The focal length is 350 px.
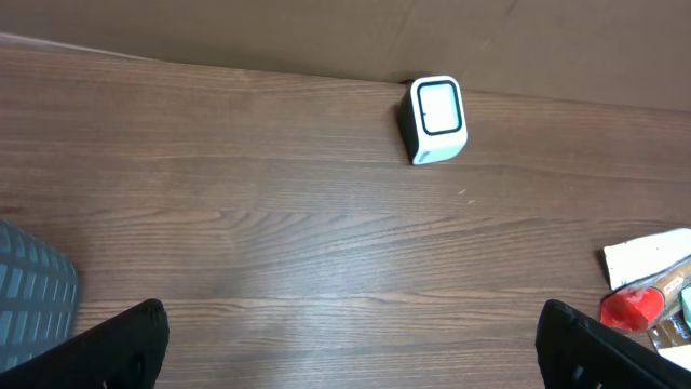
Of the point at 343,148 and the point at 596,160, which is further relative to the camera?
the point at 596,160

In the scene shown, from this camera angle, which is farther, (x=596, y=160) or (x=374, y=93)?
(x=596, y=160)

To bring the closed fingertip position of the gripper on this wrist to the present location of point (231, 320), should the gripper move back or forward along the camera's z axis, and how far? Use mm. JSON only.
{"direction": "forward", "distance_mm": 374}

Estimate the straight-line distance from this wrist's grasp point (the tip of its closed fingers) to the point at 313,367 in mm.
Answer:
425

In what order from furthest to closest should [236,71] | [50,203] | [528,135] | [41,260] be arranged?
[528,135] → [236,71] → [50,203] → [41,260]

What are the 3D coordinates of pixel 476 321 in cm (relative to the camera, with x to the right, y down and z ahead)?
(19.8, 19.3, 53.7)

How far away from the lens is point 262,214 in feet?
1.723

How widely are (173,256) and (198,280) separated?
48 mm

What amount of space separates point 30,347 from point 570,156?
850mm

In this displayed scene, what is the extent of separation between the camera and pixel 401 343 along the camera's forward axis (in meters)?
0.503

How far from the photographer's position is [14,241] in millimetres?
312

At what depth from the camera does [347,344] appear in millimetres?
488

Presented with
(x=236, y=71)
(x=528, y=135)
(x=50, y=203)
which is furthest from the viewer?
(x=528, y=135)

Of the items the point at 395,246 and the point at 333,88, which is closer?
the point at 395,246

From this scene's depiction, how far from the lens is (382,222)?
1.836ft

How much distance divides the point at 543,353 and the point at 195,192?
0.508m

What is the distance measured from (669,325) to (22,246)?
89.1 centimetres

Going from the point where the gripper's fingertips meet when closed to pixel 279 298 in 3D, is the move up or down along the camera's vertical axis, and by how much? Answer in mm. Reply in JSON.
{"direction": "down", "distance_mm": 110}

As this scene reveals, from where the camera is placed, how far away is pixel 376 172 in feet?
1.923

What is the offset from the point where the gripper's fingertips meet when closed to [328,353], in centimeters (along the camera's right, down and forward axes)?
(-2.5, 18.3, 38.4)

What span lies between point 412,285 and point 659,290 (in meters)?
0.394

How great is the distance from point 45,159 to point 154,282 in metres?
0.238

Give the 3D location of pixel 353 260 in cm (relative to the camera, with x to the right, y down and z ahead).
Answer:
(0.8, 9.8, 52.9)

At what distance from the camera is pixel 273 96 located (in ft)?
1.951

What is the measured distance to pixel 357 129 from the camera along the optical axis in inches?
23.89

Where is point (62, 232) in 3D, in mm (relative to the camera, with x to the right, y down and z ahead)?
(-381, 49, 462)

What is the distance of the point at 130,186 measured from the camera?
49.9 centimetres
